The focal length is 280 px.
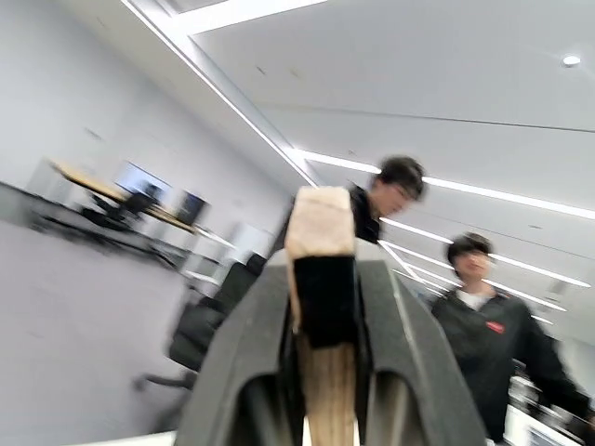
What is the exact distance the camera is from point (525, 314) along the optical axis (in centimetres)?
104.0

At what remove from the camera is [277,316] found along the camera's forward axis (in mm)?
62

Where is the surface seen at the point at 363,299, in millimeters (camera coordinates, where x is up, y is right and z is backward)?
(-14, 12, -64)

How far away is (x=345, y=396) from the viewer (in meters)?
0.075

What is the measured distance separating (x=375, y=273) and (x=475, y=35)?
2337 mm

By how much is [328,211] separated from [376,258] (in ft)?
0.063

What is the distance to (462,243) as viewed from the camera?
3.843 feet

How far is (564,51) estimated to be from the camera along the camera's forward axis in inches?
62.30

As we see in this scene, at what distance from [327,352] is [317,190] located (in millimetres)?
42

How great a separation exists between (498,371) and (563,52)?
1.851 metres

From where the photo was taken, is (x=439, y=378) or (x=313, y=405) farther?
(x=313, y=405)

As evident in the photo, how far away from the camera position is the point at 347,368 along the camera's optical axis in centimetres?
7.1

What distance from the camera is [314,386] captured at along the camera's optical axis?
0.241 ft

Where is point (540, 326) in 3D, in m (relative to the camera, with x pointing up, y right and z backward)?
(-0.329, 0.848, -1.039)

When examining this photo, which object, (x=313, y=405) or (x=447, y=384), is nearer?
(x=447, y=384)

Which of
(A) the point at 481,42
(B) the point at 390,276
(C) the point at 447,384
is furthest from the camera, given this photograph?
(A) the point at 481,42

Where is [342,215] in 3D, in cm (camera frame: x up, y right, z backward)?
(0.5, 0.7, -6.7)

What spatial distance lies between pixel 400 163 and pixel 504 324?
0.694m

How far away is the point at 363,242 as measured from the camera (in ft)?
0.288

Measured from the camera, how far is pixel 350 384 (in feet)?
0.238

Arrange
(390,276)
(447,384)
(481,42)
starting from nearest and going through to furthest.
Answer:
(447,384), (390,276), (481,42)

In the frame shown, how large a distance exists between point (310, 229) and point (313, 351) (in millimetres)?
30

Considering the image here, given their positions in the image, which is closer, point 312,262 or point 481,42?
point 312,262
